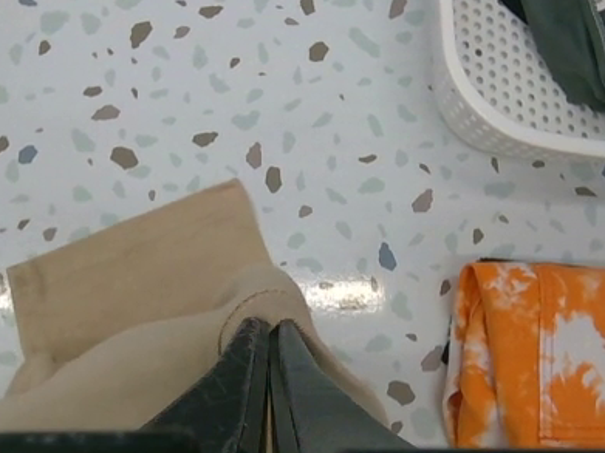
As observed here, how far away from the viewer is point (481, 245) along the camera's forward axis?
473 mm

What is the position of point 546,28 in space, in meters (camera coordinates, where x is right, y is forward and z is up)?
(0.190, 0.490, 0.154)

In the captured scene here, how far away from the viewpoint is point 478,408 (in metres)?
0.41

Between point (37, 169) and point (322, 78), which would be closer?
point (37, 169)

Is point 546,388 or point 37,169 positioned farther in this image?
point 37,169

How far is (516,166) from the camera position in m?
0.49

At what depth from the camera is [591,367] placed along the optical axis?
401 millimetres

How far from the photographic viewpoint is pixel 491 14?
514 millimetres

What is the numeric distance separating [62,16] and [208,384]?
0.45 meters

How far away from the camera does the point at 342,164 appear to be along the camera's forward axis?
18.63 inches

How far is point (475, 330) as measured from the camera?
422mm

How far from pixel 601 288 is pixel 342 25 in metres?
0.28

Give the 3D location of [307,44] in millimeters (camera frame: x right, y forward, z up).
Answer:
(3, 493, 145)

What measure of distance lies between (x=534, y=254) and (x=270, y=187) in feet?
0.69

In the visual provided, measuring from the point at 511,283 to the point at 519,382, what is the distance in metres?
0.07

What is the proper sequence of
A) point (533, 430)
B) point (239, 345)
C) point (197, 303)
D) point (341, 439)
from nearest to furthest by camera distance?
1. point (341, 439)
2. point (239, 345)
3. point (533, 430)
4. point (197, 303)

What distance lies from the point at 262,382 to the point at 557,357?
1.158ft

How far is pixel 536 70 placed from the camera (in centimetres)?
50.8

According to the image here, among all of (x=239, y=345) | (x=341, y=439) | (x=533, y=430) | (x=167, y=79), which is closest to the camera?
(x=341, y=439)

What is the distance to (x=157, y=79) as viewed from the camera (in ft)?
1.54

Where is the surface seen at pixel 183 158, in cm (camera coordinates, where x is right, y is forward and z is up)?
(-9.0, 45.8, 5.1)

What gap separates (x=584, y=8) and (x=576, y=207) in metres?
0.15

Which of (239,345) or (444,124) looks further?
(444,124)
